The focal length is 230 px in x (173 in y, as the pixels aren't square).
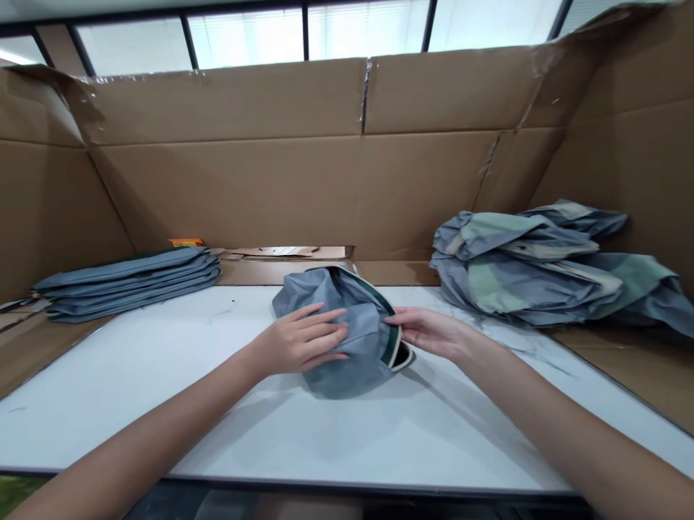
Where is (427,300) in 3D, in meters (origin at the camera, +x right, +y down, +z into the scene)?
(0.168, 0.116, 0.538)

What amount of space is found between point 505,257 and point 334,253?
1.396ft

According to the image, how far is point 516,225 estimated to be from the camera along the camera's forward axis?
0.479 m

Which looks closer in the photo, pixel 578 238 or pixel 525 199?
pixel 578 238

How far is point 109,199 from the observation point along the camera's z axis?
1.702 feet

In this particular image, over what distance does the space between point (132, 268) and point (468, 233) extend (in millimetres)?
732

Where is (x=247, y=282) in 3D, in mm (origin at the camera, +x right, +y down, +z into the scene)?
(-271, 82, 574)

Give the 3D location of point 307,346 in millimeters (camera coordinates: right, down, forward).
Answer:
(-43, 122, 238)

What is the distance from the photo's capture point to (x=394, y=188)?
621 mm

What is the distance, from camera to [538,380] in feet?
0.845

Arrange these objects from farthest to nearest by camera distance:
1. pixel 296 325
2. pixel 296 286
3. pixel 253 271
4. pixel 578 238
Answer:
pixel 253 271
pixel 578 238
pixel 296 286
pixel 296 325

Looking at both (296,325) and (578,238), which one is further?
(578,238)

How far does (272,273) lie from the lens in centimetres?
64.0

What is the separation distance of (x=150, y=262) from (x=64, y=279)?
148mm

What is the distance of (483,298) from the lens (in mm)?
483

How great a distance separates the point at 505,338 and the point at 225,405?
1.456ft

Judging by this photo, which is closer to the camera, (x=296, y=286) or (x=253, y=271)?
(x=296, y=286)

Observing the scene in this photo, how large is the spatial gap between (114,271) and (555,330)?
84.3cm

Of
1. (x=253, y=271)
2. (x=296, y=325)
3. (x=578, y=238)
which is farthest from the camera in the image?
(x=253, y=271)

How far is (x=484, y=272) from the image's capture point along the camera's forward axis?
1.786ft

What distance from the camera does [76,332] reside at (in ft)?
1.088

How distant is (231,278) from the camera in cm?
58.9

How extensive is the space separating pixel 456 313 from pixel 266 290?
0.415 meters
